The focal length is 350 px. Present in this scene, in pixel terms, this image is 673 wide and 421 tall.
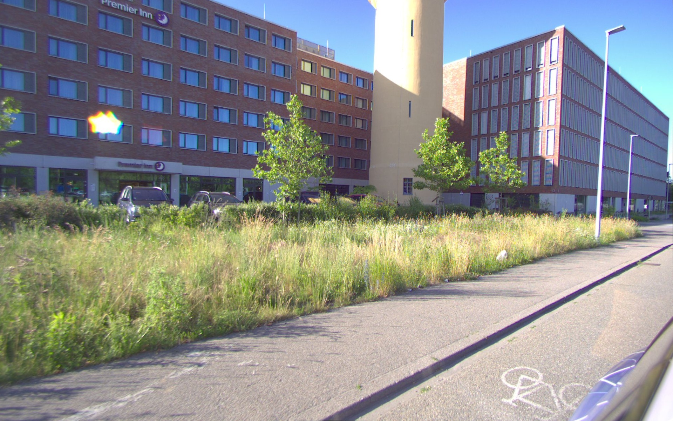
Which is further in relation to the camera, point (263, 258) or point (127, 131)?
point (127, 131)

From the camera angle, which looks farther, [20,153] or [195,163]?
[195,163]

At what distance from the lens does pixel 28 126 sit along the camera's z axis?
2685 cm

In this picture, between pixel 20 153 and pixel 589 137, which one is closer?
pixel 20 153

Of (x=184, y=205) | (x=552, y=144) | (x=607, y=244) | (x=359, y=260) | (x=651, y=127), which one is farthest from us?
(x=651, y=127)

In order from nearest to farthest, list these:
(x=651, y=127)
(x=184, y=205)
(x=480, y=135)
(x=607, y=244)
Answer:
(x=184, y=205) → (x=607, y=244) → (x=480, y=135) → (x=651, y=127)

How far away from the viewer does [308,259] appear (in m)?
6.99

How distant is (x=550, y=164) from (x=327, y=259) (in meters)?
42.7

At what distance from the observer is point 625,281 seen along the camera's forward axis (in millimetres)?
7412

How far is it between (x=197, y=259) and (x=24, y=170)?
30185mm

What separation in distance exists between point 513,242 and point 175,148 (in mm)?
31390

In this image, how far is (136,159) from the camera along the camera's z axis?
95.4ft

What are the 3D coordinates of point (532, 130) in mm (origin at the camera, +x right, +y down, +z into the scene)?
(24245, -8847, 42049)

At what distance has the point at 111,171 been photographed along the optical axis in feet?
99.9

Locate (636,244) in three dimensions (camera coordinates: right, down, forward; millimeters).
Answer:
(12819, 1535, 14675)

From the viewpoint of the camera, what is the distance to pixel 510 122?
44053mm

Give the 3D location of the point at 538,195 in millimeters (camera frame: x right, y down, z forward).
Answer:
(24754, -1204, 41639)

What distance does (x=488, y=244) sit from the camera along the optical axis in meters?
9.95

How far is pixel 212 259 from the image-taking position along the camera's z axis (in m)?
6.63

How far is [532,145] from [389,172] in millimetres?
18062

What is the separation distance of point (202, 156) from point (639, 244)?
3344 cm

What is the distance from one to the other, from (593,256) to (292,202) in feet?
35.0

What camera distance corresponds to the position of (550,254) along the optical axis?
1070 cm
